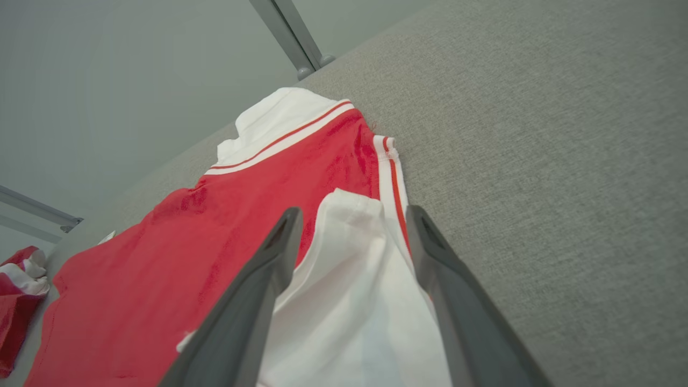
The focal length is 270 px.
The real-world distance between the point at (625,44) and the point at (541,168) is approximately 11 centimeters.
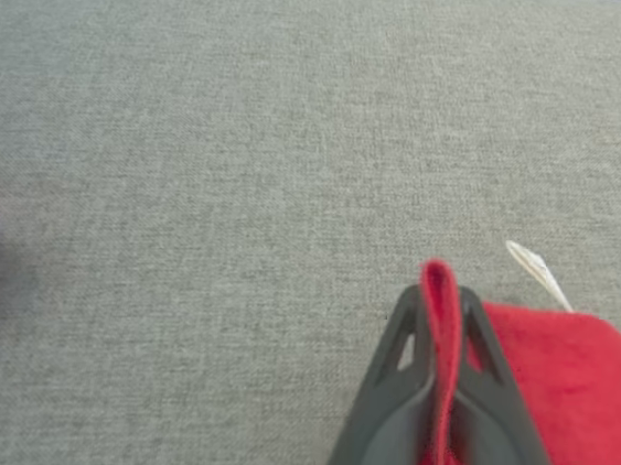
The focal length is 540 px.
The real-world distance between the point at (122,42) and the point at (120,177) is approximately 7 centimeters.
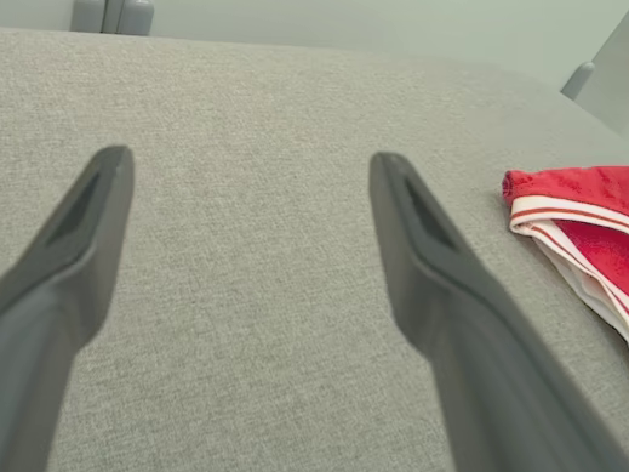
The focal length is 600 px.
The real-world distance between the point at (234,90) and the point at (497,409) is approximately 36 centimeters.
